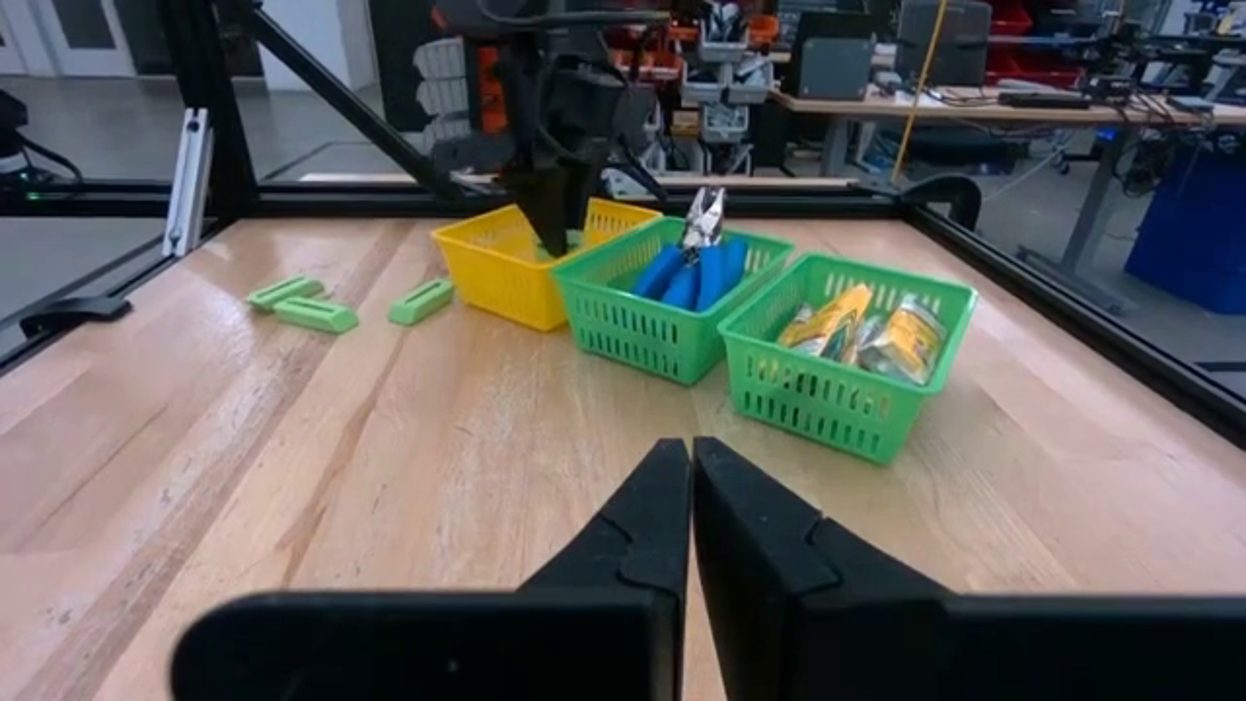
need width of the end green basket seen at (832,402)
Say it as you would aloud.
Twelve centimetres
distance the yellow packet seen at (820,333) and the yellow basket seen at (503,285)
Say it as you would aloud.
Twenty-two centimetres
